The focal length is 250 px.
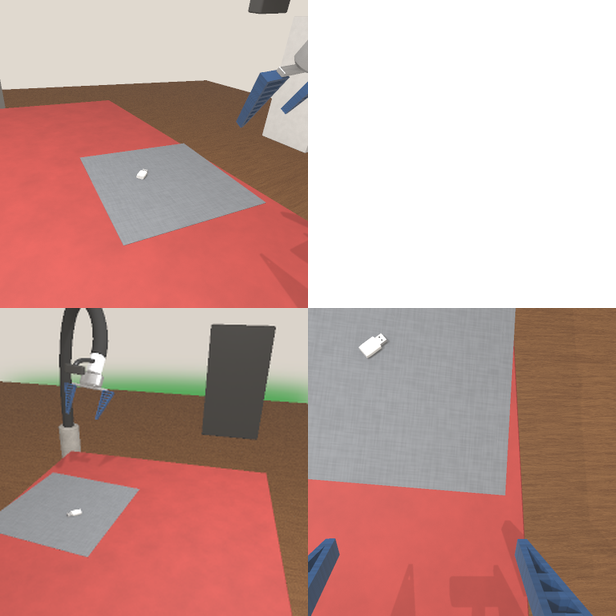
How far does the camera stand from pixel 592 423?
48.98 inches

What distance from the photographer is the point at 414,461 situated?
33.6 cm

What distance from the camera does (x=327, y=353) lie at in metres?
0.330

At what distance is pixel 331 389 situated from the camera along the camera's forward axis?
1.070ft

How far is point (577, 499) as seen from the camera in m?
1.192

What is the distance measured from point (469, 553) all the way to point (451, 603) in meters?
0.066

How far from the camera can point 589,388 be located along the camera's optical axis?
1.262 m

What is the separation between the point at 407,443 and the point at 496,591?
9.11 inches

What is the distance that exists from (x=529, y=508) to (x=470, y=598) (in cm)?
86.7

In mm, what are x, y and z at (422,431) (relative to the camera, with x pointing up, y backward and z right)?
(42, -341, -55)

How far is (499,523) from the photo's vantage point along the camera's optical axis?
1.140 ft

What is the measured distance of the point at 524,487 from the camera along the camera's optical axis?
1.154 meters

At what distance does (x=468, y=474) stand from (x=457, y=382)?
132 mm

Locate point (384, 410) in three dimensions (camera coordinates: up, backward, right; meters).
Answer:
(0.070, -0.335, -0.106)

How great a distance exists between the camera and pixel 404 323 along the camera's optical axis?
1.158 feet

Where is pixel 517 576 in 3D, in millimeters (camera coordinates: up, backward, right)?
(-155, -344, 75)
